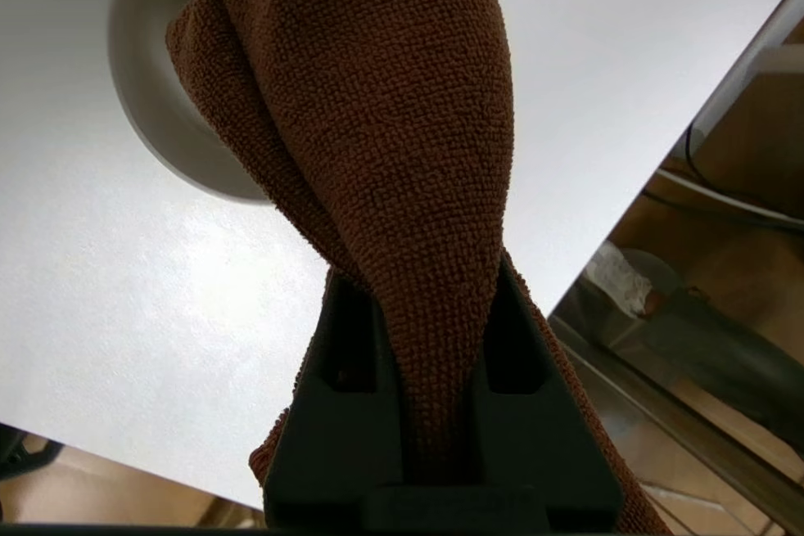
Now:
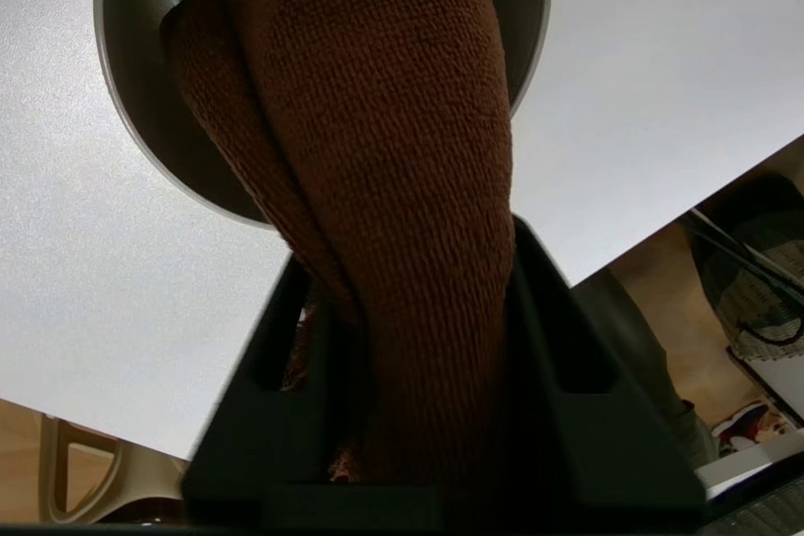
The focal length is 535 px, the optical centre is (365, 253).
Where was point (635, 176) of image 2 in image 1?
[598, 142]
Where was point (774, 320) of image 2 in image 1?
out of view
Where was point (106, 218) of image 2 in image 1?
[165, 273]
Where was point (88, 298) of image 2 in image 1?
[164, 347]
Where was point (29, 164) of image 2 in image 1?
[105, 239]
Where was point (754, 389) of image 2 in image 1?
out of view
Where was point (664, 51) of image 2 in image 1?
[563, 33]
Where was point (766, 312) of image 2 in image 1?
out of view
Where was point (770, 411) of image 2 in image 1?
out of view
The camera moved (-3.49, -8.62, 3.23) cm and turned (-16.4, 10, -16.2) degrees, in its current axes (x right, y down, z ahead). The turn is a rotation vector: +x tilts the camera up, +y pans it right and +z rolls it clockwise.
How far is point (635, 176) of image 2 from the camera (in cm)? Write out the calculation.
Match in image 1: (598, 142)
Lens distortion: small
Without the rotation = (598, 142) rotated by (16.4, -10, 16.2) degrees = (553, 44)
Parallax in y = 44 − 176 = -132 px
Pixels from centre = 44 − 253 = -209 px
Depth = (focal length × move down − pixels from centre × move ahead) / parallax = (535 × (-8.62) − (-209) × 3.23) / (-132) = (-4611.7 − (-675.07)) / (-132) = -3936.63 / (-132) = 29.8 cm
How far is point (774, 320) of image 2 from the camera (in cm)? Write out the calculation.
Match in image 1: out of view, so can't triangulate
Depth ≈ 153.7 cm
